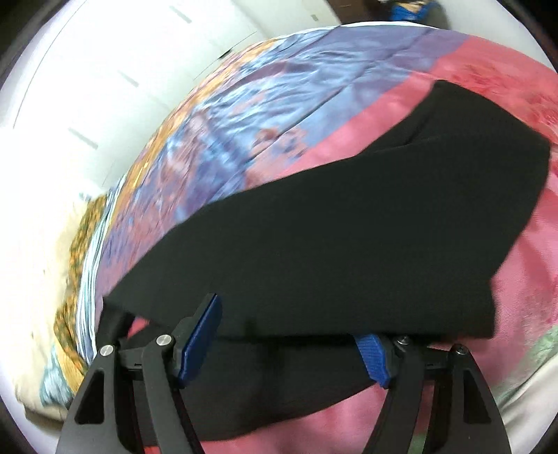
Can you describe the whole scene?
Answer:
A dark, folded garment that looks like a pair of trousers lies on a colourful cloth with pink, blue and orange areas. Two black gripper fingers reach in from the bottom of the view. There are pale surfaces in the background at the upper left.
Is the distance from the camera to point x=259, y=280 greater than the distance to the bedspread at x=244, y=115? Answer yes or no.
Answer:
No
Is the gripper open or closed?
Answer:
The gripper is open, with a wide gap between its two fingers.
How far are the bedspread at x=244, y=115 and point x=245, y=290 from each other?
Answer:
37.3 centimetres
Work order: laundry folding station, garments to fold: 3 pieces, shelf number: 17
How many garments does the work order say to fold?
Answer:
3 pieces
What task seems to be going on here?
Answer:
It looks like the gripper is handling or folding a dark piece of clothing.
